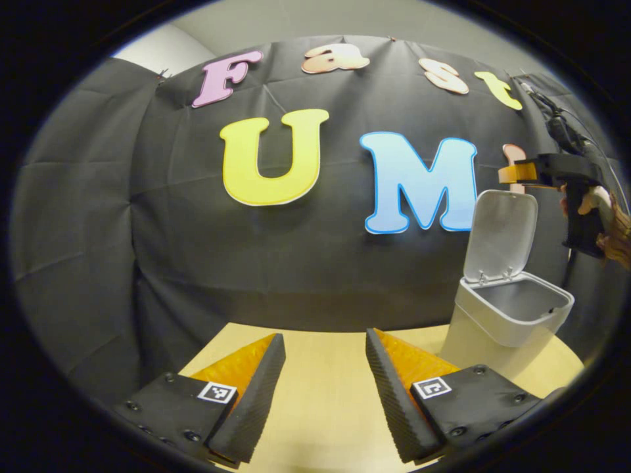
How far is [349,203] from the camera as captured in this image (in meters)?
0.58

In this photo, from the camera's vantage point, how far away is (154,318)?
0.69m

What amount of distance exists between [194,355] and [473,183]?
1370 mm

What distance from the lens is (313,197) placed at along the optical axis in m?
0.59

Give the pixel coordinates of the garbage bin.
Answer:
[509, 315]

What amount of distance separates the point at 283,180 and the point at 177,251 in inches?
18.87

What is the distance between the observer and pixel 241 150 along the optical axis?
58.4 cm

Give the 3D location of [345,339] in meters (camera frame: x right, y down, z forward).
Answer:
(0.095, 0.380, 0.600)

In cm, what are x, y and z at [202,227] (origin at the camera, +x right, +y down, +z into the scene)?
(-37.6, -3.5, 62.6)

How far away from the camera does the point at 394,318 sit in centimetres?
61.4

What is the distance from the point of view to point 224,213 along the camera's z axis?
0.61 metres

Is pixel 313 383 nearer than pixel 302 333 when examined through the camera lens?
Yes

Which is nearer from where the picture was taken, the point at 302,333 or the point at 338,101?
the point at 338,101

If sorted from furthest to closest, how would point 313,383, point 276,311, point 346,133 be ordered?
1. point 276,311
2. point 346,133
3. point 313,383

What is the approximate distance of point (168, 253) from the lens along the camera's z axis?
649 millimetres

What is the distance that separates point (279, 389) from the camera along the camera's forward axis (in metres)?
0.38

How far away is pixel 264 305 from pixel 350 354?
1.063ft

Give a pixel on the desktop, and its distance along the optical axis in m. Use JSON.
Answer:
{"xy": [321, 394], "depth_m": 0.361}

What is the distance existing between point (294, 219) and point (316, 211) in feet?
0.22
